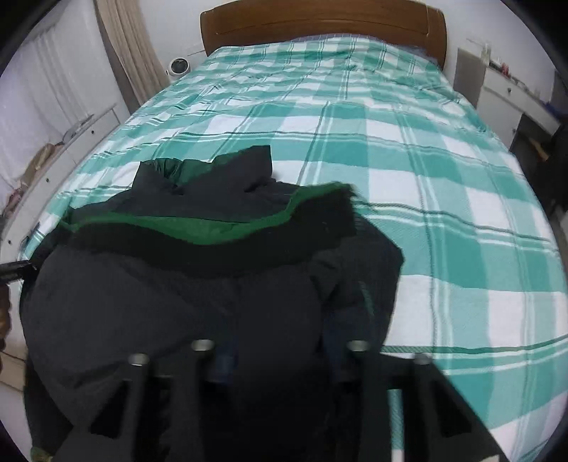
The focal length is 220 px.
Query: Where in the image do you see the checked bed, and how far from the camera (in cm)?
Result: (443,213), 21.6 cm
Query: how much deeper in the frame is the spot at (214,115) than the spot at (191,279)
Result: 29.3 cm more distance.
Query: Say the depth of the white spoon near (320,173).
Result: The camera can't see the white spoon from here.
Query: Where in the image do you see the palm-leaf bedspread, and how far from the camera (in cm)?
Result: This photo doesn't show any palm-leaf bedspread.
